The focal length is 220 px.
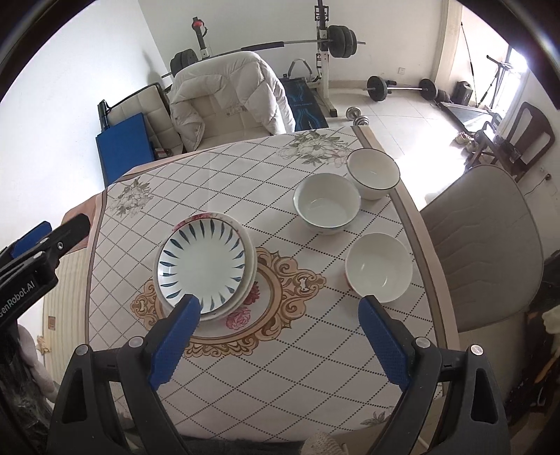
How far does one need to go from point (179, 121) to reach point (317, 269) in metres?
0.994

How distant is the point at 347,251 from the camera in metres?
0.377

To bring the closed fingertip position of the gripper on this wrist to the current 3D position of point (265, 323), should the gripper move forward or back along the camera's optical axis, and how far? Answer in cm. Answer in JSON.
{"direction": "forward", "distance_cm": 21.3}

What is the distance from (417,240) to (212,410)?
1.647 feet

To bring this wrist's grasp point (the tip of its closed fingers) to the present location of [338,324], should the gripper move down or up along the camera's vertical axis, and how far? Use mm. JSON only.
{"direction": "down", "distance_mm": 105}

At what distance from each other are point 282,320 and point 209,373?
0.543 feet

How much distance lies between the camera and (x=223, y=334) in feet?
1.116

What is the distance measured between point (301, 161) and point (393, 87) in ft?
7.258

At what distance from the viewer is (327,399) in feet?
0.892

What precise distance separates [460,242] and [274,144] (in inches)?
22.55

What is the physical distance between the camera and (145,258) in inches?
16.77

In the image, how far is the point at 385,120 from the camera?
1577 mm

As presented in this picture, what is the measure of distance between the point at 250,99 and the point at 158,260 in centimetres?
83.8

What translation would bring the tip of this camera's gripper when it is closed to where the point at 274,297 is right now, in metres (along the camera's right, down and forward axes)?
(-0.007, 0.064, 0.230)

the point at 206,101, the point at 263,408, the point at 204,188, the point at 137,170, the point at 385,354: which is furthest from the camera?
the point at 206,101

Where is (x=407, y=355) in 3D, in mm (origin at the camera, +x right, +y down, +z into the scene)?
(50, 45, 63)

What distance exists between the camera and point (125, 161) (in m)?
0.861

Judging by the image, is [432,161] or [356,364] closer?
[356,364]

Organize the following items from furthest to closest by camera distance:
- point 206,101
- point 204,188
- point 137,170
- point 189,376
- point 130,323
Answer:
point 206,101 → point 137,170 → point 204,188 → point 130,323 → point 189,376

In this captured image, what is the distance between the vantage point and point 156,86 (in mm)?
758

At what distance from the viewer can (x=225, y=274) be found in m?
0.364

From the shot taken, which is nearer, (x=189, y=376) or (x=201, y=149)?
(x=189, y=376)

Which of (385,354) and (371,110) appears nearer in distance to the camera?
(385,354)

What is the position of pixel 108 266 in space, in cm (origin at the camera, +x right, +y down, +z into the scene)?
(-44.2, 7.4, 43.3)

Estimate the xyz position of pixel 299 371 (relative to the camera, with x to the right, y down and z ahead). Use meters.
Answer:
(0.035, 0.215, 0.300)

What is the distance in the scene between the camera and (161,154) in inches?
39.55

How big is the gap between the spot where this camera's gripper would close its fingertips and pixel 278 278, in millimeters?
246
